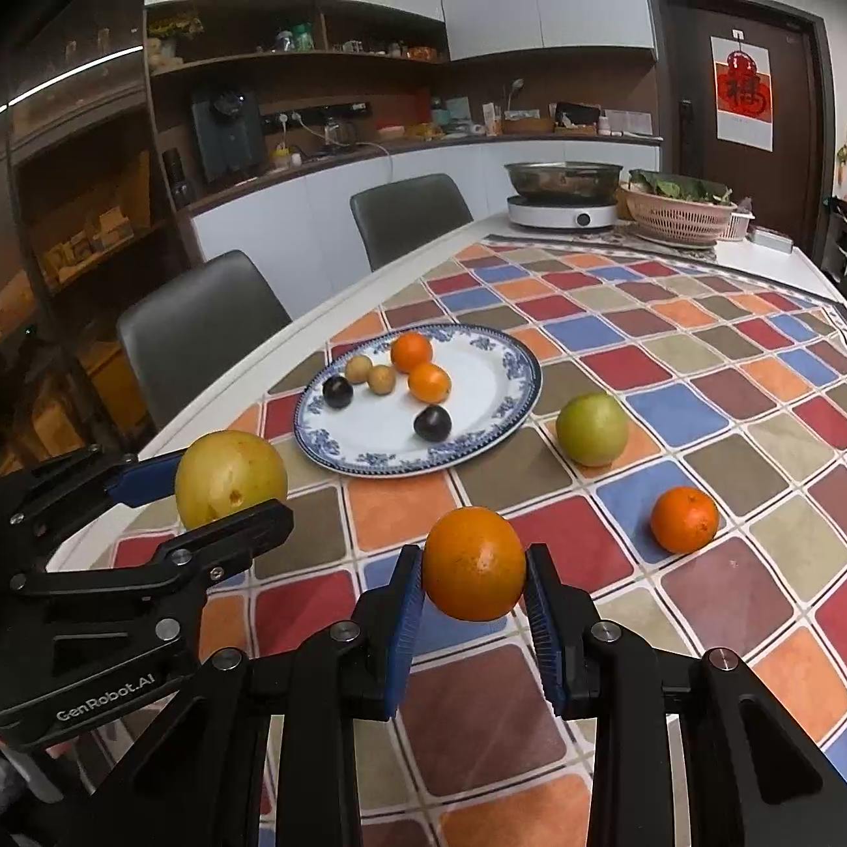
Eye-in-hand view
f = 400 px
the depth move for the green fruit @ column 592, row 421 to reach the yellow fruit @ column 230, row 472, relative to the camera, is closer
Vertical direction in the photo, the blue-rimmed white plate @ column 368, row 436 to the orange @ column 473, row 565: down.
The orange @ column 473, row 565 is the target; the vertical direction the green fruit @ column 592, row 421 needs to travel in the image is down.
